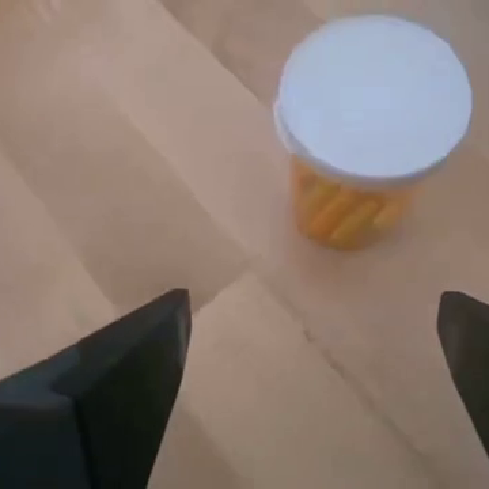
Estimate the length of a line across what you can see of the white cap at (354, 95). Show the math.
Actual span ≈ 4.4 cm
Edge pixels: (281, 78), (467, 122)
Apparent span = √((467 − 281)² + (122 − 78)²) = 191 px
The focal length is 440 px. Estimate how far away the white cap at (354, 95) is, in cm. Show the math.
Depth = focal length × actual span / apparent span = 440 × 4.4 / 191 = 10.1 cm
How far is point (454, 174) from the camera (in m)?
0.171
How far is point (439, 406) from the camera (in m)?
0.144
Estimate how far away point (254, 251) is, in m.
0.163
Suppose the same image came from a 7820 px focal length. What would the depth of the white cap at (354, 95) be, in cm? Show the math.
Depth = focal length × actual span / apparent span = 7820 × 4.4 / 191 = 180.1 cm
